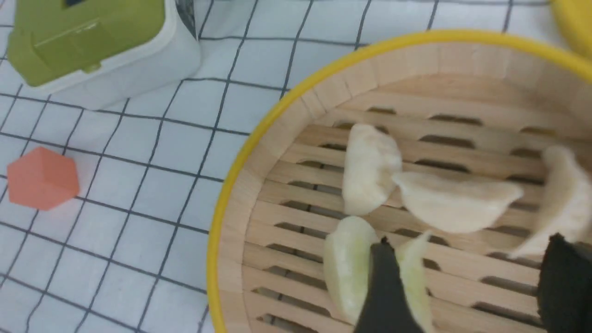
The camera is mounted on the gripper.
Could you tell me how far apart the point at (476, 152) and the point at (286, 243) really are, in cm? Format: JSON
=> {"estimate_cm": 11.8}
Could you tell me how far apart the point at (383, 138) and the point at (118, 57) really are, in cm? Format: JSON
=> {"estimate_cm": 19.1}
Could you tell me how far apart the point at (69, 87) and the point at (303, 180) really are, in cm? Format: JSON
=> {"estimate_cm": 19.4}
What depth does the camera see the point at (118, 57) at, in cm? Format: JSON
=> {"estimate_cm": 29.0}
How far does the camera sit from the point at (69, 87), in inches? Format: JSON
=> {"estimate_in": 12.3}
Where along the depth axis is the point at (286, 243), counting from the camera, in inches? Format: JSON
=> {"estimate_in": 9.8}
